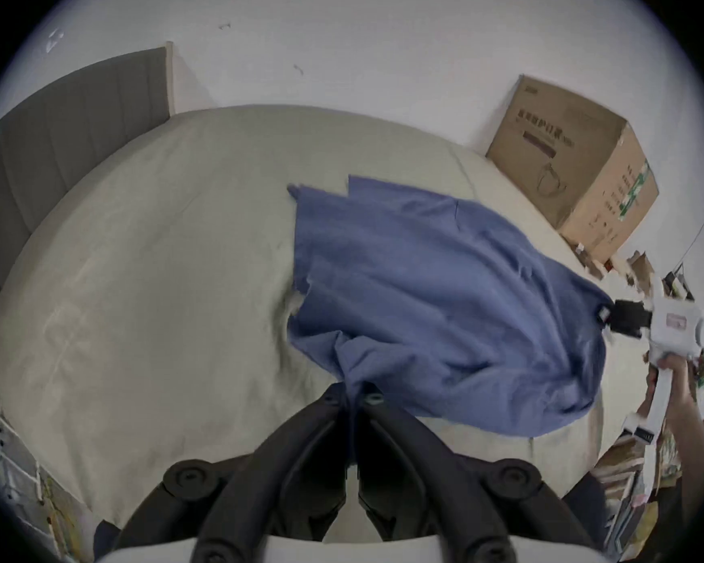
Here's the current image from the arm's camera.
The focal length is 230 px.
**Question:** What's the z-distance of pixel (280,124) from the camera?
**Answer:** roughly 53.0 cm

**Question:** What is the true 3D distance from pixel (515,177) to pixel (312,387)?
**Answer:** roughly 106.0 cm

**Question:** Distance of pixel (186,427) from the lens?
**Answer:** roughly 11.7 cm

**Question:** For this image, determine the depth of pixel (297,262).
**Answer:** roughly 23.2 cm

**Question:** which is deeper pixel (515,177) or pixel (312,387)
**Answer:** pixel (515,177)

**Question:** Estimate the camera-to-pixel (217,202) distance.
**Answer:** roughly 27.0 cm

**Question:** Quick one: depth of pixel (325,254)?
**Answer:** roughly 24.3 cm

